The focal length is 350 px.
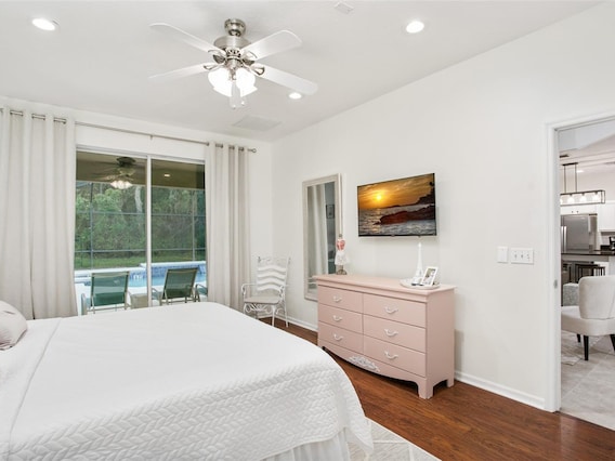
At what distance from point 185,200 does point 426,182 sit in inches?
130

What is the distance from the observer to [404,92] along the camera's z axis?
3440 mm

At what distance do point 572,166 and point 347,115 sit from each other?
18.3 ft

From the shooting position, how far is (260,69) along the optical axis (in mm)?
2483

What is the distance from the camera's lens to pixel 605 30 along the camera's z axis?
7.11ft

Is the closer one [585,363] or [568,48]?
[568,48]

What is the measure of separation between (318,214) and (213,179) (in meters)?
1.57

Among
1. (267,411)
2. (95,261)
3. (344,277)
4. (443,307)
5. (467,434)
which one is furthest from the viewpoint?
(95,261)

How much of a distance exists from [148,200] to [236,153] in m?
1.36

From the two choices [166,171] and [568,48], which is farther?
[166,171]

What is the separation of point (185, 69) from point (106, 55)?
93 centimetres

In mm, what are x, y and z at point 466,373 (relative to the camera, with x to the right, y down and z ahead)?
(1363, 1231, 2939)

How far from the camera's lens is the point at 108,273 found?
14.4 feet

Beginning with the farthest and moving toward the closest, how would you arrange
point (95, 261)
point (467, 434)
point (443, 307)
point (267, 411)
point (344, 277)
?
point (95, 261) > point (344, 277) > point (443, 307) > point (467, 434) > point (267, 411)

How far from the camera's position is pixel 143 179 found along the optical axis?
4.64 m

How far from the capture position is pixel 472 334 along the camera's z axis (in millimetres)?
2890

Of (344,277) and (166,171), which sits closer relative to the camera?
(344,277)

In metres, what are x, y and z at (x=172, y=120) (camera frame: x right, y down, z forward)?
(-1.73, -1.41, 4.54)

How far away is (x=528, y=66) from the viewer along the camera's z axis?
2530 millimetres

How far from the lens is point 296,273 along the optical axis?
507 centimetres

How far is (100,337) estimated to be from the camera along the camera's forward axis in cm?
221

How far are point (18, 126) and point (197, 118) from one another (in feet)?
5.91

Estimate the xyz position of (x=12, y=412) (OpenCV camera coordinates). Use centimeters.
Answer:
(-102, 63, 125)
